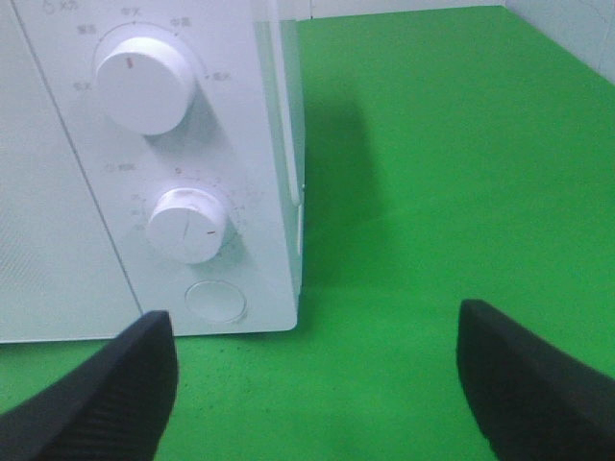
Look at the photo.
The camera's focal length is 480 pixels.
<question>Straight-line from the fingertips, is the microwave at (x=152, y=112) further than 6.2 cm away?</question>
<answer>yes</answer>
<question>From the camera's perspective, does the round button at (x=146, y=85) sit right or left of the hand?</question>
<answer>left</answer>
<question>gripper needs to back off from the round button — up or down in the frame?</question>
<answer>down</answer>
